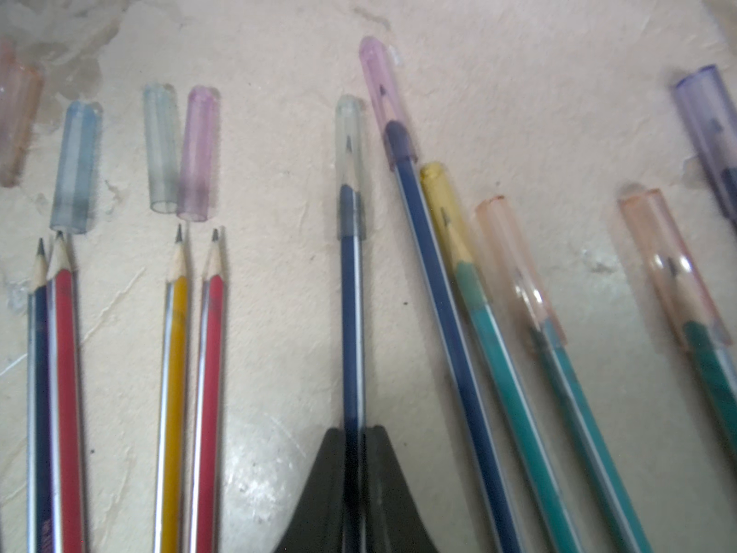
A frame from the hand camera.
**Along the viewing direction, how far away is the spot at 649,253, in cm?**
About 10.3 centimetres.

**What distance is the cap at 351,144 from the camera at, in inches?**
About 4.5 inches.

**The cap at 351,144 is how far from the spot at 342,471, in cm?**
About 9.8 centimetres.

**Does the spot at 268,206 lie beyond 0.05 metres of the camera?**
Yes.

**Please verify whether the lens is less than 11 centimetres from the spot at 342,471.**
Yes.

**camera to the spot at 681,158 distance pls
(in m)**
About 0.110 metres.

